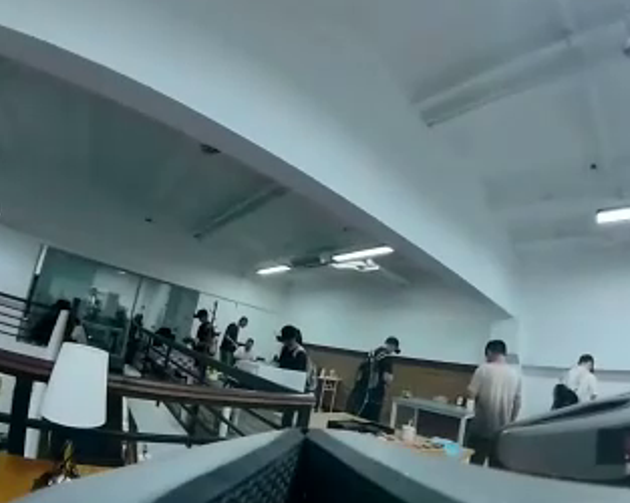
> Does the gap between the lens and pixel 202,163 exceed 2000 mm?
yes
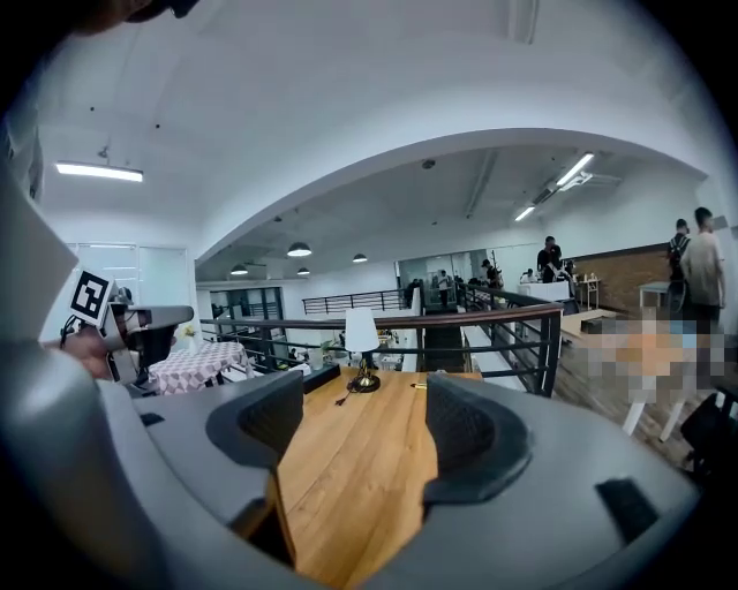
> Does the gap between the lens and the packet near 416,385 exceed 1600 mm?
no
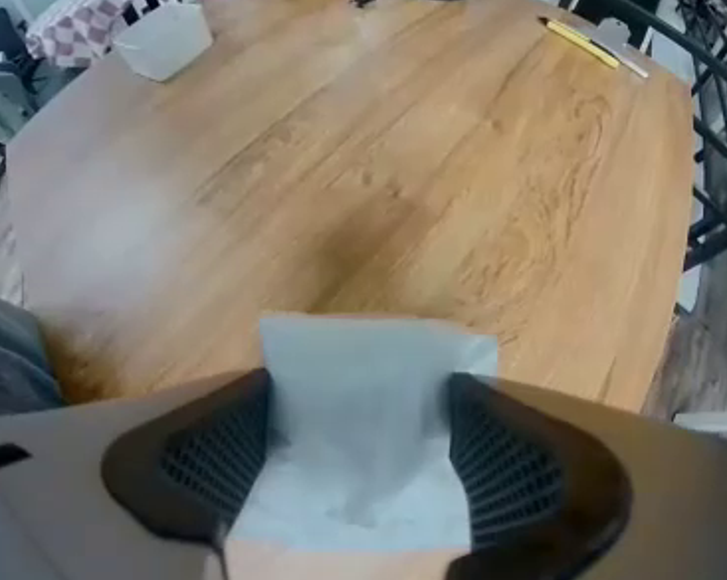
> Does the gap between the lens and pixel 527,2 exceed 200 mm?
yes
